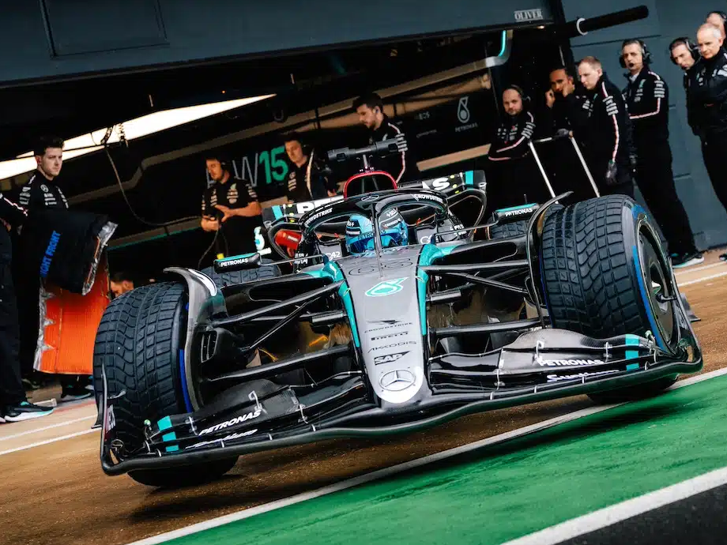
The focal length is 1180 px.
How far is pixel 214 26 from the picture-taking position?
10409 millimetres

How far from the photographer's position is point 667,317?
4586mm

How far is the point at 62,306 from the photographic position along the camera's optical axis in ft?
31.7

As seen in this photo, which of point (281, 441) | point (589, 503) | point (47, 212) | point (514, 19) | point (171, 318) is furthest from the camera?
point (514, 19)

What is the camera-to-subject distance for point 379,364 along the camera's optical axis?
12.9 ft

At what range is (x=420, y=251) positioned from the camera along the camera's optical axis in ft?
15.4

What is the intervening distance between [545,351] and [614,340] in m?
0.24

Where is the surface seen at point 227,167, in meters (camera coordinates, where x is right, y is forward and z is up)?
(-1.55, 13.48, 1.20)

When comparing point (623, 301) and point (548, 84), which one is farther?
point (548, 84)

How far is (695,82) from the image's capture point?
1015cm

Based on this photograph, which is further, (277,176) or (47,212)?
(277,176)

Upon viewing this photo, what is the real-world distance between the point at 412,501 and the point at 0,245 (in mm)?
6228

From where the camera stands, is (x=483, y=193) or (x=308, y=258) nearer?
(x=308, y=258)

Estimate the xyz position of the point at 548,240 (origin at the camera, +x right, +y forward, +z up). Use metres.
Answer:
(0.71, 4.50, 0.12)

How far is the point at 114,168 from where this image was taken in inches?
524

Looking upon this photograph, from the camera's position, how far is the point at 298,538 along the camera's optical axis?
329 centimetres

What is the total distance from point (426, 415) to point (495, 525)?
2.79 feet

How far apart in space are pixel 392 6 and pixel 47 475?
6.86 metres

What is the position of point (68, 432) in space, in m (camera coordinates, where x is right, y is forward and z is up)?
(-1.83, 7.38, -0.99)

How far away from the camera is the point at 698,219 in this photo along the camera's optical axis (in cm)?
1273

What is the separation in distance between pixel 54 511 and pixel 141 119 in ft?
30.3

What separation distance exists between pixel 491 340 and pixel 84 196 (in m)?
9.20

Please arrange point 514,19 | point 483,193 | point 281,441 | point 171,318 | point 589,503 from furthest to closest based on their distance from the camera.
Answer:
point 514,19
point 483,193
point 171,318
point 281,441
point 589,503
